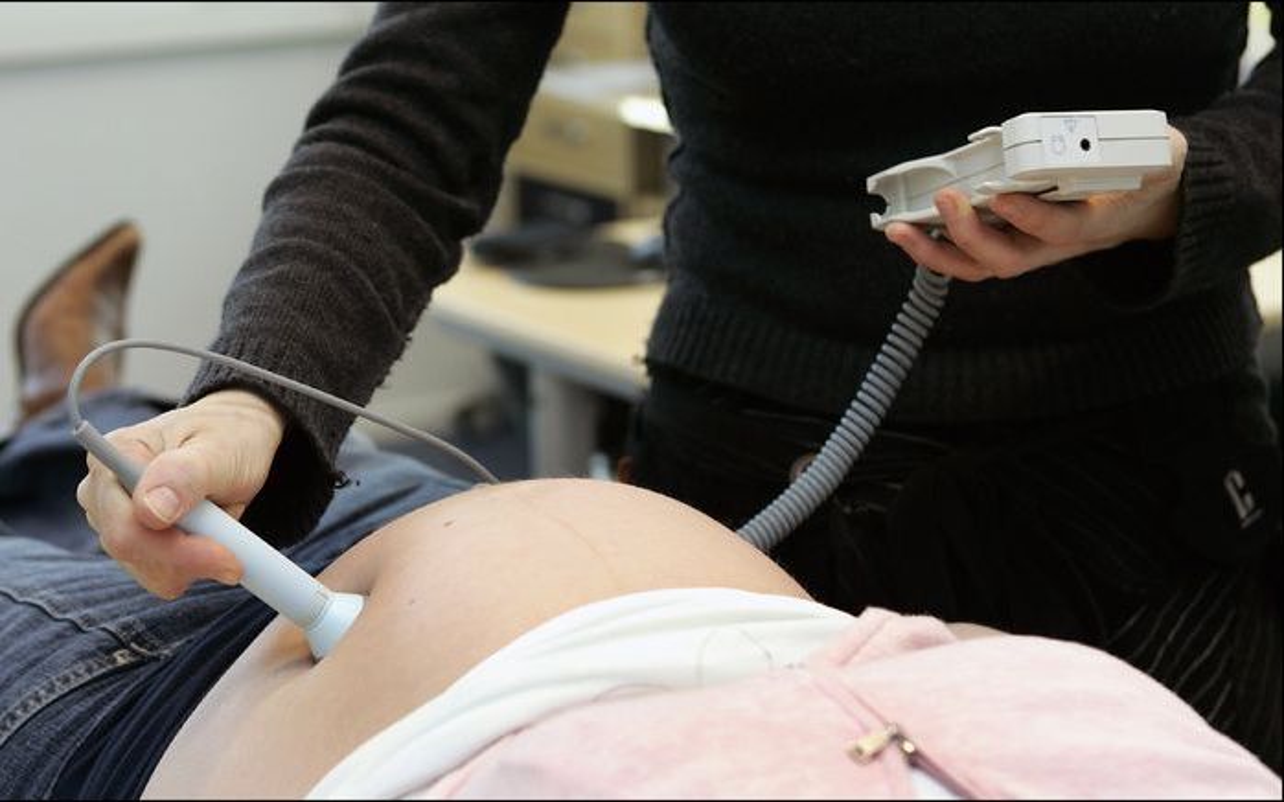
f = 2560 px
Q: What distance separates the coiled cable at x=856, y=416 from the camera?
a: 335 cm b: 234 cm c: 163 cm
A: c: 163 cm
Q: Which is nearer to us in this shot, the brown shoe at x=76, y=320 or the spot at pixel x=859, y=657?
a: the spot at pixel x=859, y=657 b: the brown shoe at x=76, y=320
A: a: the spot at pixel x=859, y=657
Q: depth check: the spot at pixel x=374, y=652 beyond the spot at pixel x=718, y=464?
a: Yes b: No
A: b: No
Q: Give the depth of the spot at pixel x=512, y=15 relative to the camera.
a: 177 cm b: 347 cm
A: a: 177 cm
